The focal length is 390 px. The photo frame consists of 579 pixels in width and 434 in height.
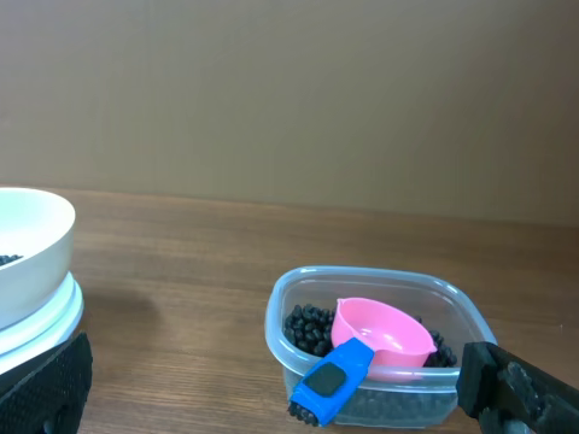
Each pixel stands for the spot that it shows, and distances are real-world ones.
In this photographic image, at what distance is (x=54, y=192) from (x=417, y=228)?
0.571 m

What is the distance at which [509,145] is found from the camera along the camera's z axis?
23.20 inches

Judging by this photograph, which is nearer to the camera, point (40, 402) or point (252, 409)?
point (40, 402)

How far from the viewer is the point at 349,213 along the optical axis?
620mm

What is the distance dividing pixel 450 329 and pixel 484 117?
1.241ft

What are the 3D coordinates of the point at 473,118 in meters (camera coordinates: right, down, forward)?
(0.269, -0.144, 0.574)

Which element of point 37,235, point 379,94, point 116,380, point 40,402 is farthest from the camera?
point 379,94

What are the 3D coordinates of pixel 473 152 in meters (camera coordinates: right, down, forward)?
(0.279, -0.098, 0.596)

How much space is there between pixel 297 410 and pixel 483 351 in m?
0.122

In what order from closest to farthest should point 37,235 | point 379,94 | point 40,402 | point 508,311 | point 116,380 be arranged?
point 40,402
point 116,380
point 37,235
point 508,311
point 379,94

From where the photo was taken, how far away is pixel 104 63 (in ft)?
1.803

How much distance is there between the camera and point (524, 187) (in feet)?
2.027

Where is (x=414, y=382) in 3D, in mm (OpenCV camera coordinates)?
(76, 101, 239)

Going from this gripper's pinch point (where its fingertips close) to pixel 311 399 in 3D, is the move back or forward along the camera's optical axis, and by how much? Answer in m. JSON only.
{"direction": "forward", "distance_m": 0.098}

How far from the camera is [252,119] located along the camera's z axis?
58.1 cm

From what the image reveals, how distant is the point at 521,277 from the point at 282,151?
0.365 m

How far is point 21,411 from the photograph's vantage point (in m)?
0.070

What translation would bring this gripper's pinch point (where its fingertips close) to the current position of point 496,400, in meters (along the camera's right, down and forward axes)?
(0.047, 0.006, -0.009)

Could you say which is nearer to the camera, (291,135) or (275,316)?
(275,316)

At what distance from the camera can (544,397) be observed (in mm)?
70

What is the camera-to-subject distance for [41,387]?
0.075 metres

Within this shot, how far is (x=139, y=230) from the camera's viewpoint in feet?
1.710

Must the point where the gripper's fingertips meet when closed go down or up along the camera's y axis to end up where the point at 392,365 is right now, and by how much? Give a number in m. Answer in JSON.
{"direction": "down", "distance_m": 0.060}

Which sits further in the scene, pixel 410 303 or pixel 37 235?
pixel 37 235

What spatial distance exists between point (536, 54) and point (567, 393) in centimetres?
60.4

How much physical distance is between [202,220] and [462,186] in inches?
15.99

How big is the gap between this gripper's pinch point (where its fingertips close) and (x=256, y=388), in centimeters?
23.9
